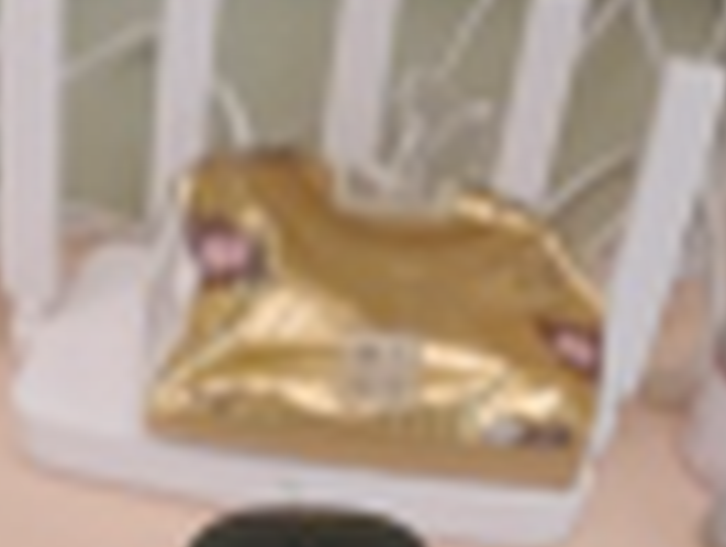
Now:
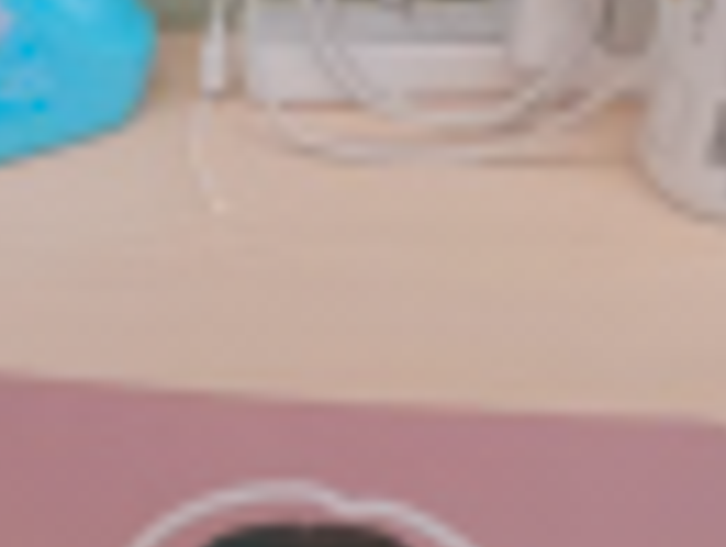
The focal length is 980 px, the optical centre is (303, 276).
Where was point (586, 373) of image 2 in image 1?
out of view
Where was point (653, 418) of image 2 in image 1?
out of view
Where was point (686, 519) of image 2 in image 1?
out of view
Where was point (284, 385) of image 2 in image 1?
out of view
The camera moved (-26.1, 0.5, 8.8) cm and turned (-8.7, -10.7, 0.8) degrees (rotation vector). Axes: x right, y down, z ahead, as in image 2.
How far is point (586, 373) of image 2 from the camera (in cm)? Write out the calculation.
In image 1: out of view, so can't triangulate
Depth: about 28.9 cm
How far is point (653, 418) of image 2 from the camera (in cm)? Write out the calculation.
In image 1: out of view, so can't triangulate
Depth: about 27.4 cm
